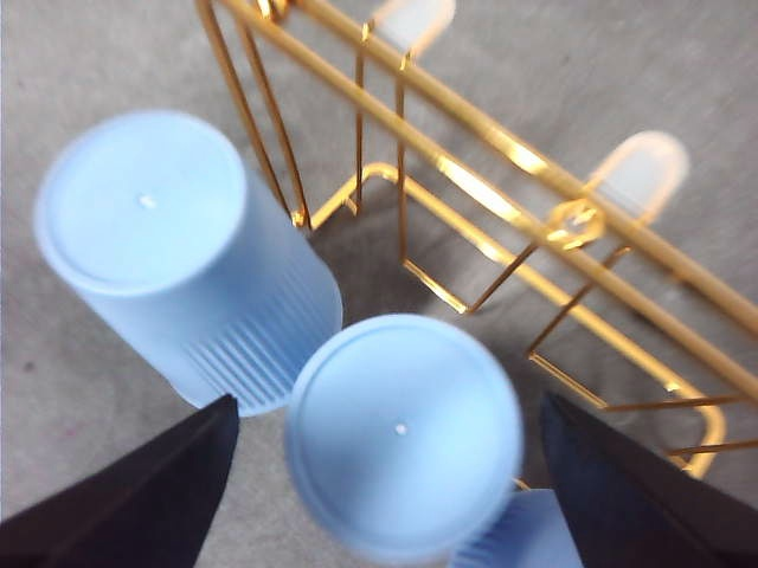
<question>In 3D, how far are the fingertips from the blue cup at pixel column 178, row 245 in cm?</question>
<answer>It's 6.9 cm.</answer>
